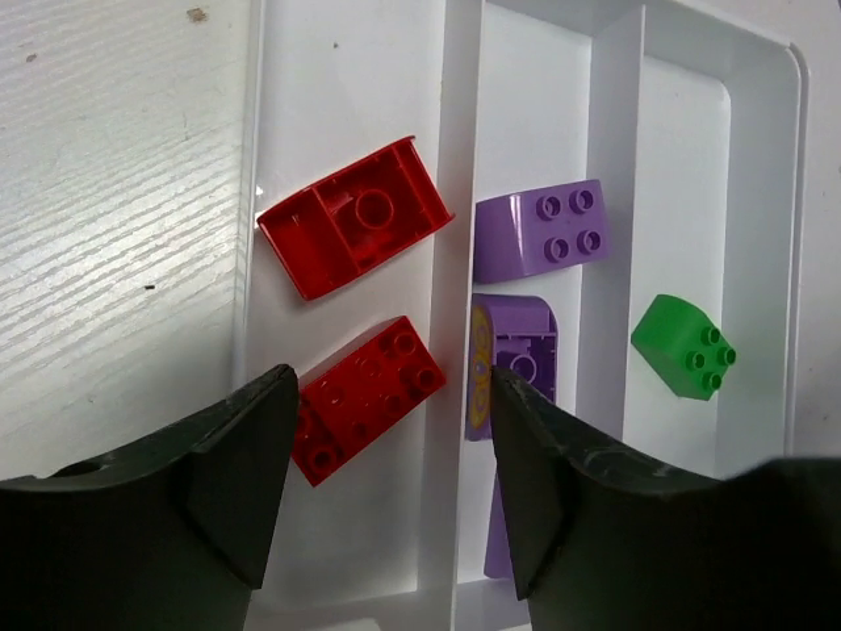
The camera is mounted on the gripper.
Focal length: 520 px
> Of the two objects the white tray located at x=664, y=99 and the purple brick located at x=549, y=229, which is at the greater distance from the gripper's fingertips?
white tray
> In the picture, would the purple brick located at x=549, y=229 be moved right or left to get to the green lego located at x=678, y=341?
right
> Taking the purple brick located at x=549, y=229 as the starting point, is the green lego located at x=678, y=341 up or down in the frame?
down
